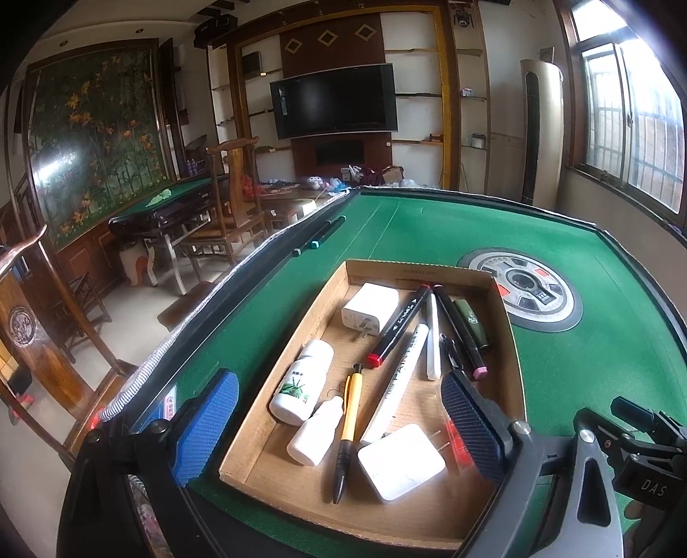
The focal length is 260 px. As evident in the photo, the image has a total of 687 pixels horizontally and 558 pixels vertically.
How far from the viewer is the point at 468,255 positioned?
417 mm

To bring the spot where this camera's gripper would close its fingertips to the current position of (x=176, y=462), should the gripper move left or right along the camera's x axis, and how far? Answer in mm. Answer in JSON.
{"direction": "left", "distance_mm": 45}

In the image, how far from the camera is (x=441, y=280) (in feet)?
1.058

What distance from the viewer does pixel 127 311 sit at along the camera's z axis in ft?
5.641

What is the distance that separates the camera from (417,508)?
0.446 ft

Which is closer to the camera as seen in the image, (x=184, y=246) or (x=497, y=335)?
(x=497, y=335)

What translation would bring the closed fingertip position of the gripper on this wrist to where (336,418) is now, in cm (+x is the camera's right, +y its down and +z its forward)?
(-0.2, 6.3, 6.5)

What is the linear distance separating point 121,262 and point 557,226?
320.2cm

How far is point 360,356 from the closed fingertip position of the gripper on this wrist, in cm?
13.5

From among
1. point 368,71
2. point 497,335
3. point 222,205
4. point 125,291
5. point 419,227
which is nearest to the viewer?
point 497,335

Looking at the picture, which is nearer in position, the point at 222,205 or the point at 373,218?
the point at 373,218

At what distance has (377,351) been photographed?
0.245 meters

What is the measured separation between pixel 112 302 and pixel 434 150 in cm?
342.4

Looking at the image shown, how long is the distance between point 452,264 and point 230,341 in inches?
13.67

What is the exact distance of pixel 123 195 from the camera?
6.861 feet

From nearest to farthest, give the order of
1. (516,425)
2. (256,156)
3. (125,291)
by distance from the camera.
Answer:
(516,425) → (125,291) → (256,156)

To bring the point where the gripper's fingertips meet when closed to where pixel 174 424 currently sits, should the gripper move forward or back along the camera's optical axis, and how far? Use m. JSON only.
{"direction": "back", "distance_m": 0.064}

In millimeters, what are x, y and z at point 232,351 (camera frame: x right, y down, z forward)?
(-124, 64, 283)

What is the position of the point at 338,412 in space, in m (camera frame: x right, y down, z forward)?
(-0.001, 0.094, 0.200)

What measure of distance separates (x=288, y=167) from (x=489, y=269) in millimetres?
2825

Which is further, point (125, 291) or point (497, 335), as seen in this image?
point (125, 291)

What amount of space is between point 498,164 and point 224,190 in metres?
2.197

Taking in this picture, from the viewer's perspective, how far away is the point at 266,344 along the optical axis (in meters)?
0.289

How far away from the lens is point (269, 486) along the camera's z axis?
15.8 centimetres

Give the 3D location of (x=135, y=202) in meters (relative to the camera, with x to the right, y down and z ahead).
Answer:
(-2.334, -1.074, 2.208)

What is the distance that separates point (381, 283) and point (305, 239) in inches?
8.14

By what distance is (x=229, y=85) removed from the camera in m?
2.137
